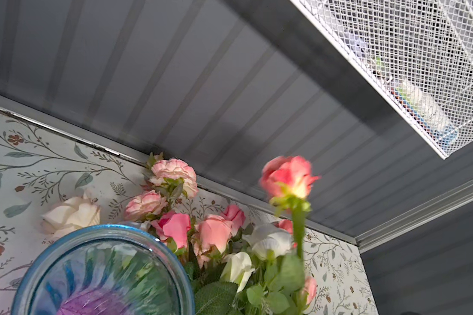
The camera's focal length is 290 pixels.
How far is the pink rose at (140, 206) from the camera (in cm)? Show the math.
Physical size ≈ 5.5 cm
Edges: (125, 211), (164, 199)
Size in pixels = √((164 − 125)² + (211 − 199)²) = 41 px
Depth = focal length × physical size ÷ size in pixels = 290 × 5.5 ÷ 41 = 38.9 cm
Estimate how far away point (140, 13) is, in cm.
35.7
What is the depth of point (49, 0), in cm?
33.8
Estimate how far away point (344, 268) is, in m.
0.78
